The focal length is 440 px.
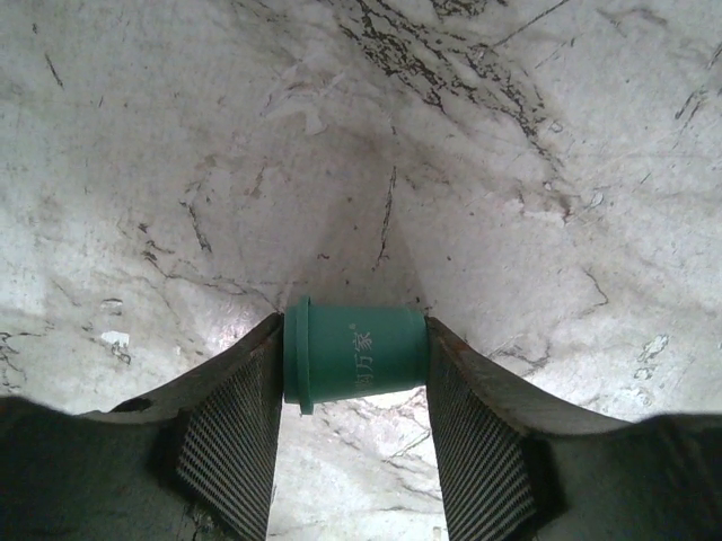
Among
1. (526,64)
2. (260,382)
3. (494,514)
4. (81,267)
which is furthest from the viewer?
(81,267)

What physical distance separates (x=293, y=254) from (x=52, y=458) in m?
0.109

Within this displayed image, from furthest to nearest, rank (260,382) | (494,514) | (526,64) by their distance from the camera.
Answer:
(526,64) > (260,382) > (494,514)

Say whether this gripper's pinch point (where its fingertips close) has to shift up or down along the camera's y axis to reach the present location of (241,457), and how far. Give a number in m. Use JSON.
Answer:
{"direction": "down", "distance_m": 0.021}

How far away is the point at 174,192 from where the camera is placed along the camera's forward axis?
5.76 inches

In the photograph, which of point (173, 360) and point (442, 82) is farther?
point (173, 360)

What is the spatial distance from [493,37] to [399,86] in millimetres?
30

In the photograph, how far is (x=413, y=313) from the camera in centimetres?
13.8

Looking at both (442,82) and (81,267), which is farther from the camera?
(81,267)

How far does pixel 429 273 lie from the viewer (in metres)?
0.146

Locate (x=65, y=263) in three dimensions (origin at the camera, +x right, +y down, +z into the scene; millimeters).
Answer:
(-105, -3, 157)

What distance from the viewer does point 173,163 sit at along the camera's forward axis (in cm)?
14.4

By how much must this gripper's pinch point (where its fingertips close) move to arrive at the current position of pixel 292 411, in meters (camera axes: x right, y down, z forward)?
(-0.019, 0.034, 0.015)

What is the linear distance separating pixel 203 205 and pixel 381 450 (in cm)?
10.9

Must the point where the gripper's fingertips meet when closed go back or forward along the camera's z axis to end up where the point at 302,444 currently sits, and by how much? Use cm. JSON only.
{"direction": "forward", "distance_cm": 1.8}

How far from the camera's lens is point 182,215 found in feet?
0.486

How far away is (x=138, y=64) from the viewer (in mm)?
136

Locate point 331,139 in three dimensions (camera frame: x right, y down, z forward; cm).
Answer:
(-0.9, -4.1, 13.8)

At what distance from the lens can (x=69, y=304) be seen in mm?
161

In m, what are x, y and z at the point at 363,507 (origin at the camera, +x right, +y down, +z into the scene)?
(0.001, 0.093, 0.174)

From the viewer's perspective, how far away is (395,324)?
0.133 metres

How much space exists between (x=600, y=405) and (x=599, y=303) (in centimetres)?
3.8

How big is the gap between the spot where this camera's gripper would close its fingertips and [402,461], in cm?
6.1

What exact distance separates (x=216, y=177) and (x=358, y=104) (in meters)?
0.052

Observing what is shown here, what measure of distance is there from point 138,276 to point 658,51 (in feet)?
0.584

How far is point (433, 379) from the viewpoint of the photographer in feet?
0.407

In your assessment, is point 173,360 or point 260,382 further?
point 173,360
